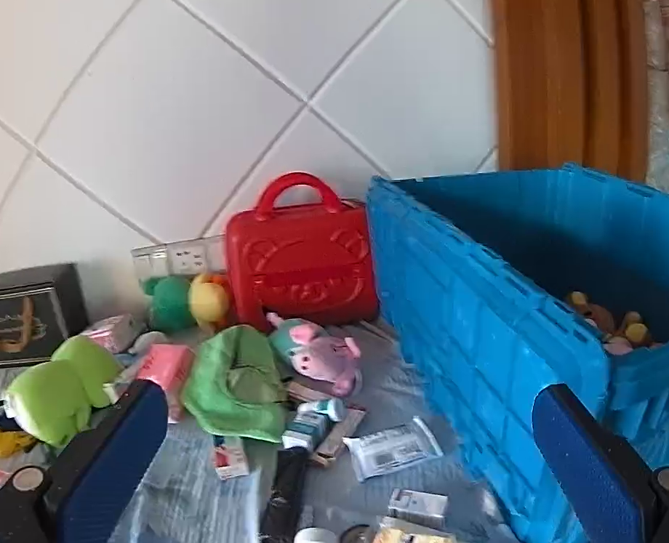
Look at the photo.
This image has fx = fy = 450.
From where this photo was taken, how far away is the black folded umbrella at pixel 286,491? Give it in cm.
About 47.1 centimetres
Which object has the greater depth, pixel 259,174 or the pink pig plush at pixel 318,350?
Pixel 259,174
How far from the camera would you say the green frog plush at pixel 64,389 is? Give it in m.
About 0.566 metres
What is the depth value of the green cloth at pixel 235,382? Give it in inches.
About 25.0 inches
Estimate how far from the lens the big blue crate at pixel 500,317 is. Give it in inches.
About 12.3 inches
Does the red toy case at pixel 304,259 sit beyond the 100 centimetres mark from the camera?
No
